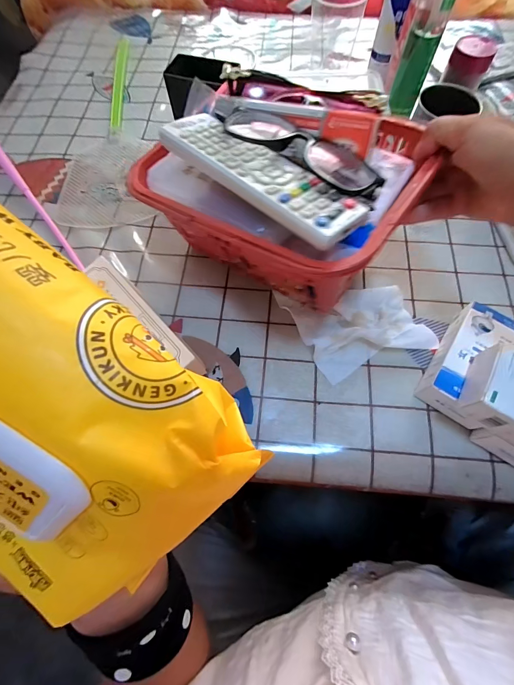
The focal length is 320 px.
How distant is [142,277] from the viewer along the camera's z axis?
36.3 centimetres

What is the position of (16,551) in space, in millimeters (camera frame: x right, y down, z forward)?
(-89, 77, 118)

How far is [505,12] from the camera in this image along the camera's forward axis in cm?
78.2

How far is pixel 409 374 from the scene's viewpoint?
0.306m

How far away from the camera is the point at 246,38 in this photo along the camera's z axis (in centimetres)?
55.4

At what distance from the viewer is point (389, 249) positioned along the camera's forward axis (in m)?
0.375

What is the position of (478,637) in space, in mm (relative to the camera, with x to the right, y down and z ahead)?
(130, 172, 186)

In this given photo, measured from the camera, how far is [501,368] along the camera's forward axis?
23.4cm

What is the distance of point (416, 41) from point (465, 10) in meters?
0.715

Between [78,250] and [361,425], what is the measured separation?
0.364m

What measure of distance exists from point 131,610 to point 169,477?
150mm

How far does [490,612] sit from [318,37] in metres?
0.772

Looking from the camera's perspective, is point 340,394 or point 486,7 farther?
point 486,7

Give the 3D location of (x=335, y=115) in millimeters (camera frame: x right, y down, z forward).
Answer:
(59, -171, 240)

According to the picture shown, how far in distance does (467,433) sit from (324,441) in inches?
5.04

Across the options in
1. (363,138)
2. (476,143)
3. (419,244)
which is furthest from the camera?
(419,244)

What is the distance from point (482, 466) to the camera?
275 mm

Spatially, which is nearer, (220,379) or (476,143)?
(476,143)

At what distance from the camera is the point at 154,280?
362mm

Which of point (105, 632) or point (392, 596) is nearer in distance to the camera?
point (105, 632)

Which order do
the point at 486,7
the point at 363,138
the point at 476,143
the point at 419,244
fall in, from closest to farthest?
the point at 476,143
the point at 363,138
the point at 419,244
the point at 486,7

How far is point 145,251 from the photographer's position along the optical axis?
14.83 inches

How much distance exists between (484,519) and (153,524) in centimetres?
65.1
